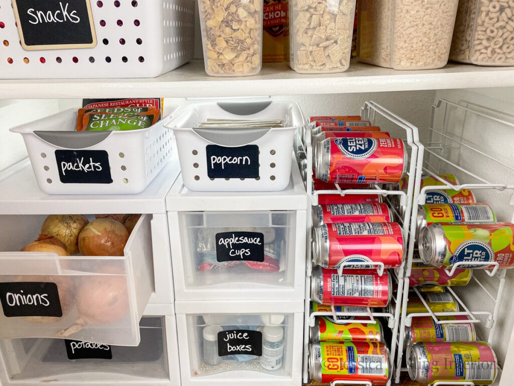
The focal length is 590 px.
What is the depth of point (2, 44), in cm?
79.8
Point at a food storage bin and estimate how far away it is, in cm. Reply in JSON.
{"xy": [94, 155], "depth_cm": 86.2}
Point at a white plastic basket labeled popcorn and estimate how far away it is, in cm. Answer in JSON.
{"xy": [237, 145], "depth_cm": 85.0}
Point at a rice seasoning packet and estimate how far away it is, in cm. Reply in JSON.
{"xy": [118, 121], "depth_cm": 93.4}
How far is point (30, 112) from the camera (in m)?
1.099
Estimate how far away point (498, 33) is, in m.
0.788
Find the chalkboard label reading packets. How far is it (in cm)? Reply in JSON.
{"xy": [83, 167], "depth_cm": 86.8}
